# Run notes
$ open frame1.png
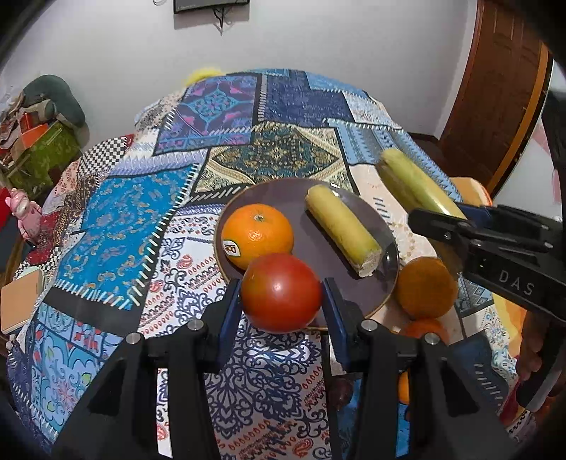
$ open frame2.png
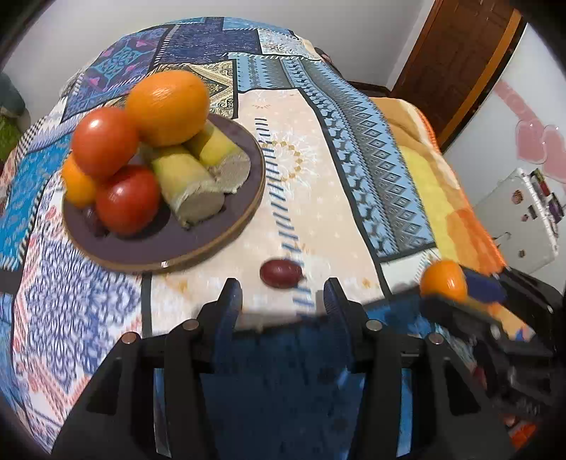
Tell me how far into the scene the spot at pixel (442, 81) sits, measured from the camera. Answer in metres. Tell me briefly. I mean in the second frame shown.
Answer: Its depth is about 1.138 m.
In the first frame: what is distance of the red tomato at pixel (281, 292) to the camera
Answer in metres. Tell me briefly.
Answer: Somewhere near 0.097 m.
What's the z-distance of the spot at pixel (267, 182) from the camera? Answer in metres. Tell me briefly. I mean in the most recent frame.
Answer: Close to 0.187 m.
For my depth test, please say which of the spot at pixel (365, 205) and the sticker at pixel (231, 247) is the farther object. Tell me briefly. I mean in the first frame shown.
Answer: The spot at pixel (365, 205) is further.
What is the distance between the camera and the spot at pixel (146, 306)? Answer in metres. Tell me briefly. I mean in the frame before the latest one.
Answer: Looks like 0.166 m.
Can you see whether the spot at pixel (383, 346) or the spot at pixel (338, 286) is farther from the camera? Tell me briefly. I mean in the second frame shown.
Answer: It's the spot at pixel (338, 286).
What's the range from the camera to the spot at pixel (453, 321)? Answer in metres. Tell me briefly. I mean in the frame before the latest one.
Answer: Estimated at 0.171 m.
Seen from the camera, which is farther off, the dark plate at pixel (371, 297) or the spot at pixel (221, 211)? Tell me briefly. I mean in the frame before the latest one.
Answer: The spot at pixel (221, 211), I'd say.
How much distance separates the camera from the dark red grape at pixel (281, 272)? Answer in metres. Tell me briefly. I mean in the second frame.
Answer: Somewhere near 0.135 m.
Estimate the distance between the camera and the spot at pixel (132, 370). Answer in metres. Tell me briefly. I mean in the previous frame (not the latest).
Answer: The depth is 0.046 m.
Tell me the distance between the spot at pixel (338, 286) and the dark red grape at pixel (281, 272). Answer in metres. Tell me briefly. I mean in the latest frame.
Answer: About 0.040 m.
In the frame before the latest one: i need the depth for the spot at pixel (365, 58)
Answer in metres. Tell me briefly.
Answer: About 1.070 m.
